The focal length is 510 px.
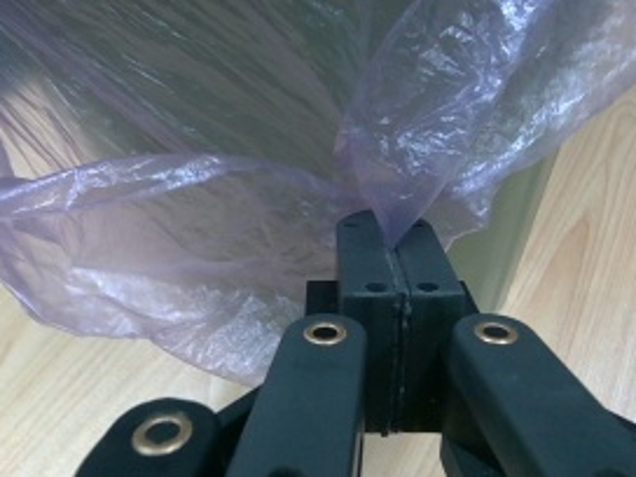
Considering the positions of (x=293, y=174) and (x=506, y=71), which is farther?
(x=293, y=174)

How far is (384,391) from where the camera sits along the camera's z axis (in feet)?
0.286

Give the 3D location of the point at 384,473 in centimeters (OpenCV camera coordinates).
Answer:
(2.5, 8.8, 18.7)

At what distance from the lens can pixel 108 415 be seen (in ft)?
0.732

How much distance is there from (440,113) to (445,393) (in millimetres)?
57

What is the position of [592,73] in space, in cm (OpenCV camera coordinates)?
(6.3, -3.8, 11.4)

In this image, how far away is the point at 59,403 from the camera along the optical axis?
0.760 ft

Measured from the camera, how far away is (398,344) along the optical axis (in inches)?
3.36

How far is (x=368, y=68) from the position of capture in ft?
0.343

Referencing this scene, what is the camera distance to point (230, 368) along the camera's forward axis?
19.4 centimetres

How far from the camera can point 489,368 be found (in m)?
0.067

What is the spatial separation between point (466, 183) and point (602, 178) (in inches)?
7.89

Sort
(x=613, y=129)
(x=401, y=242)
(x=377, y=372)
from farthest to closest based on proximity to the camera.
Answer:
(x=613, y=129) → (x=401, y=242) → (x=377, y=372)

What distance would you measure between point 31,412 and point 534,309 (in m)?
0.232

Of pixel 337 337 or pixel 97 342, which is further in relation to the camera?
pixel 97 342

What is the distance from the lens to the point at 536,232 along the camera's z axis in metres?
0.258

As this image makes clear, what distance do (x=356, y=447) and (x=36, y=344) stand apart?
25.1 cm

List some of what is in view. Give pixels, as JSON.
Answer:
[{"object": "thin purple bag", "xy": [197, 202]}]
